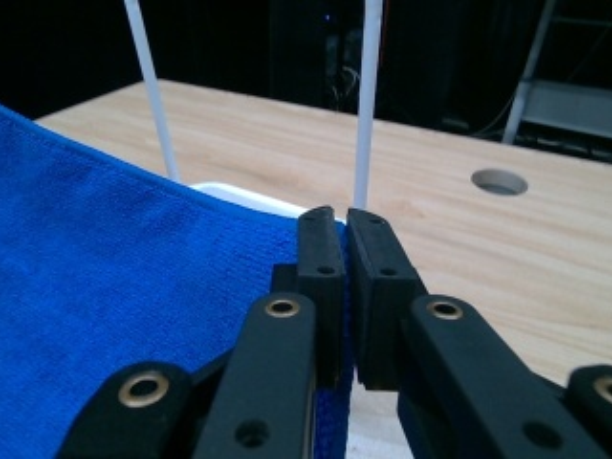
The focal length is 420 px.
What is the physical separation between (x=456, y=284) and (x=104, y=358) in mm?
216

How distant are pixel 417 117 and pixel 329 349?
1.788 metres

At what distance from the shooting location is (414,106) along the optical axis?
1.777 meters

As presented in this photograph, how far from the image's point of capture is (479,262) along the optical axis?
11.71 inches

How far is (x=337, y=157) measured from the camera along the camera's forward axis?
1.421 feet

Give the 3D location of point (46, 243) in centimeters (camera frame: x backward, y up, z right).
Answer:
(-18.4, -0.6, -11.5)

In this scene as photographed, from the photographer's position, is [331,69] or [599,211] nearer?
[599,211]

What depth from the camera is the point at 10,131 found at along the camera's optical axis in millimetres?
193

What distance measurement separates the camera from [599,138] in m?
1.749

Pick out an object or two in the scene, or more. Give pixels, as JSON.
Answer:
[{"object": "blue cloth", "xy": [94, 295]}]

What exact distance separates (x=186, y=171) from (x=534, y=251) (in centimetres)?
31.9

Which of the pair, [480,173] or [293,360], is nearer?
[293,360]

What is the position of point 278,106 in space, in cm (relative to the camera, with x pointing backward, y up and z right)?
(-56.0, 16.6, -3.7)

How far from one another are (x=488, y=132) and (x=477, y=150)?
5.331 feet

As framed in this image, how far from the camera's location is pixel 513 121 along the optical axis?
148.4cm

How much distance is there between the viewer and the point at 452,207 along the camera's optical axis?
355mm

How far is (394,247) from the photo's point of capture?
3.50 inches

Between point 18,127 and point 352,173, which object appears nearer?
point 18,127
